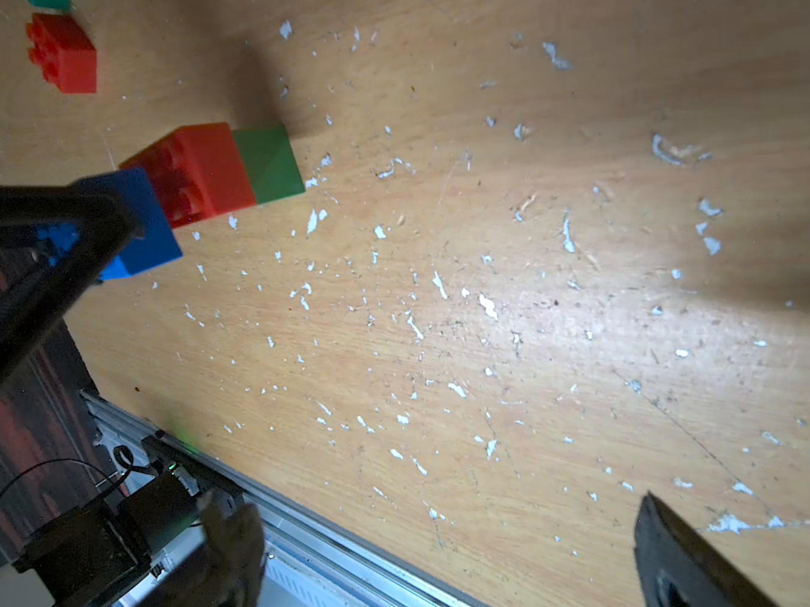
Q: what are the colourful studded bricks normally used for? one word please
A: building
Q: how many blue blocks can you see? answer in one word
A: one
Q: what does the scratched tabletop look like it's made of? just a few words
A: wood with a worn finish
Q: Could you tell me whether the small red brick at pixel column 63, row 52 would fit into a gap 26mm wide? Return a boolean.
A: False
